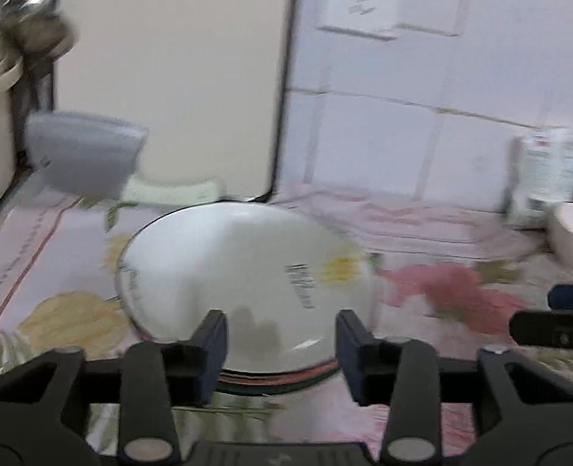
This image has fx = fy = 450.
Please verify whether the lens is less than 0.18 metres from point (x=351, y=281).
No
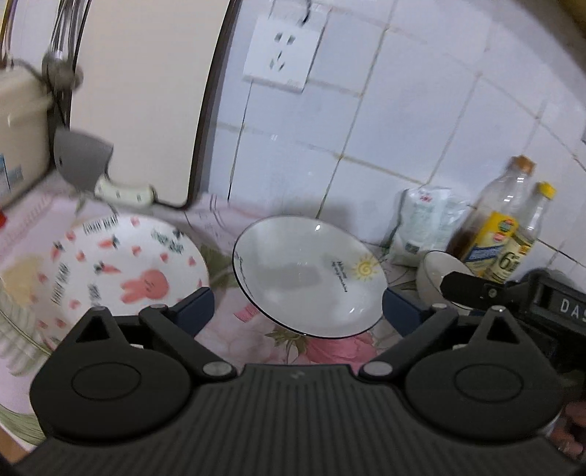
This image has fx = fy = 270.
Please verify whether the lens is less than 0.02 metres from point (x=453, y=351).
No
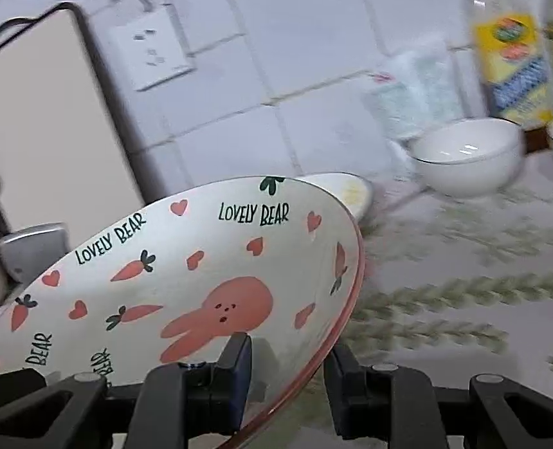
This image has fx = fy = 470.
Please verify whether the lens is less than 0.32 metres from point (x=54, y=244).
No
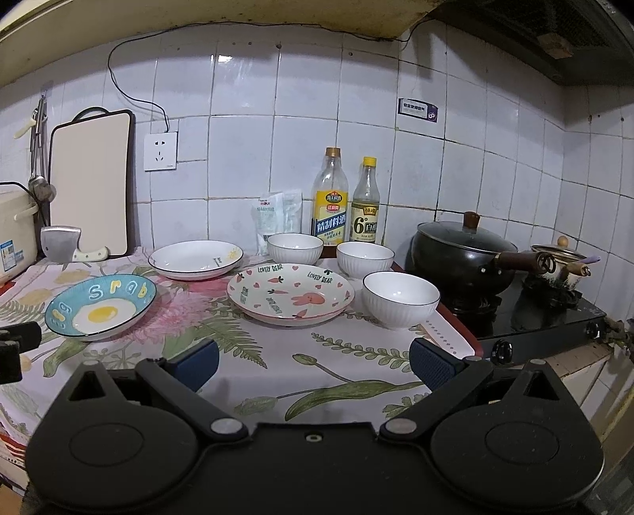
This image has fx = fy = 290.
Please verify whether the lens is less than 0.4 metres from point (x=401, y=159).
No
